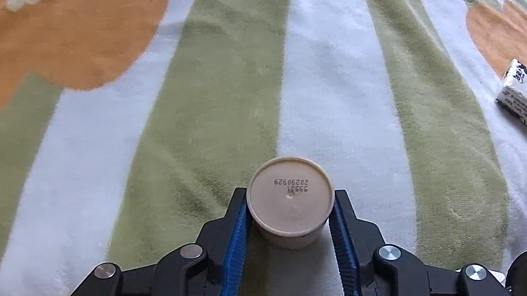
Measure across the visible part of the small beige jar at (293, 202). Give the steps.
Actual size ≈ 3.3 cm
Edges: (249, 183), (327, 218)
Size in pixels = √((327 - 249)² + (218 - 183)²) = 85 px
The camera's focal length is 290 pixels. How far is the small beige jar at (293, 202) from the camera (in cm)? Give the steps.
Distance = focal length × actual size / size in pixels = 290 × 3.3 / 85 = 11.3 cm
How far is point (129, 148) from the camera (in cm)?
13.2
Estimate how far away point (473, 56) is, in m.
0.219
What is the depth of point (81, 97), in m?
0.143
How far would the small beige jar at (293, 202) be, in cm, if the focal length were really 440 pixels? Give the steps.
Distance = focal length × actual size / size in pixels = 440 × 3.3 / 85 = 17.1 cm
